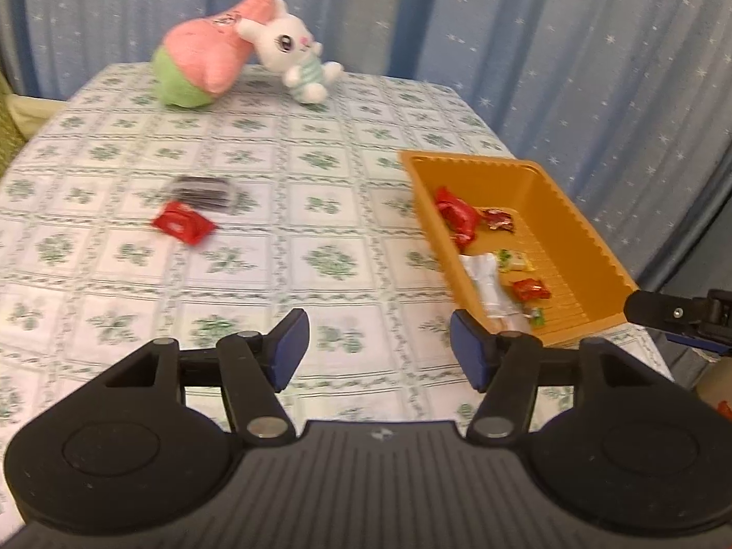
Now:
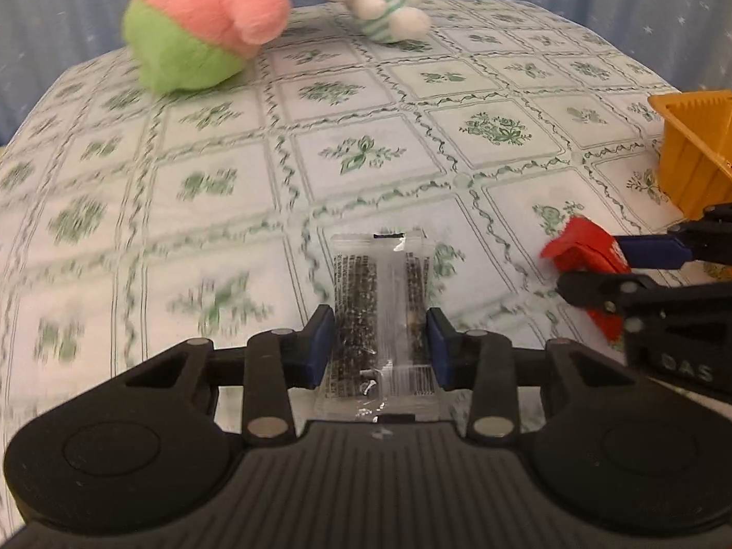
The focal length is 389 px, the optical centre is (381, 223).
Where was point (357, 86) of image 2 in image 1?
[263, 125]
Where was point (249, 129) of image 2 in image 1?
[199, 134]
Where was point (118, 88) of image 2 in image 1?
[142, 91]
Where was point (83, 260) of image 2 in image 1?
[103, 169]
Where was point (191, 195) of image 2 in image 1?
[160, 156]
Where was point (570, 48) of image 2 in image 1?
[439, 124]
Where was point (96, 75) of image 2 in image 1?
[131, 77]
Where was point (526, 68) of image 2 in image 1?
[379, 132]
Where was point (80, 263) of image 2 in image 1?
[101, 170]
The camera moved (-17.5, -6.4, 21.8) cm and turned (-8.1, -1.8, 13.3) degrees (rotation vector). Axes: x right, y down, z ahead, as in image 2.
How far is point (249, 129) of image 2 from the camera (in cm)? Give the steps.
Match in image 1: (199, 134)
Lens distortion: too large to triangulate
Depth by eye ≈ 26.4 cm
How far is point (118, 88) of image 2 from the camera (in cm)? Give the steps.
Match in image 1: (142, 91)
Lens distortion: too large to triangulate
Depth by eye ≈ 32.4 cm
